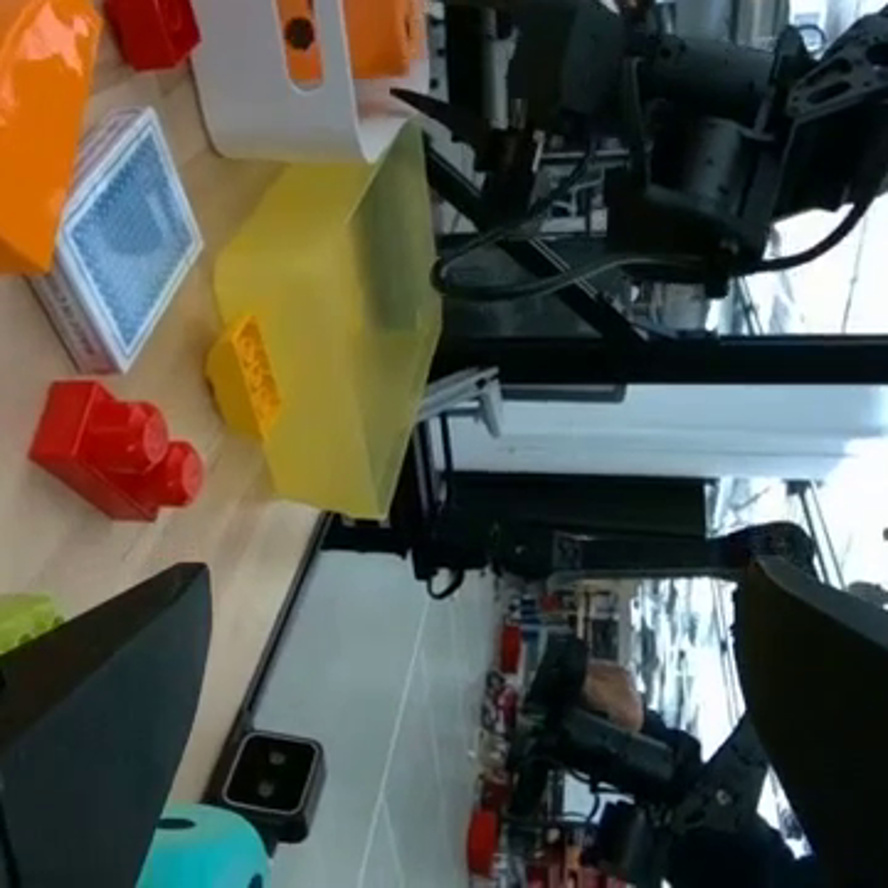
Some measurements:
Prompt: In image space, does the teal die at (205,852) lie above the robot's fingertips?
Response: no

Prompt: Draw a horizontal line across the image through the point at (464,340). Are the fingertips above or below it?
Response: below

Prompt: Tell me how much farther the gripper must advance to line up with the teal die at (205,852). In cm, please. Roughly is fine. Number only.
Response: 10

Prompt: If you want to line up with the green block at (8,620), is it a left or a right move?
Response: left

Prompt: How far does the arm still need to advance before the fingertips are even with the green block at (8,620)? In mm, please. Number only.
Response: 117

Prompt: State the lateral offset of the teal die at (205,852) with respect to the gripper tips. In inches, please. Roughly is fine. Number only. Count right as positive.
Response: -3

